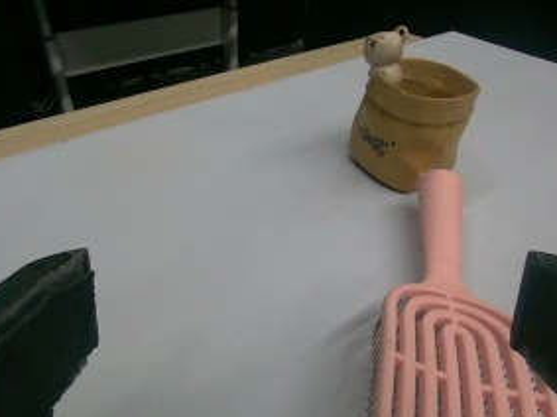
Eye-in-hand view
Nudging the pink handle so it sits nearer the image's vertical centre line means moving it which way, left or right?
Left.

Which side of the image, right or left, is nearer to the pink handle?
Right.

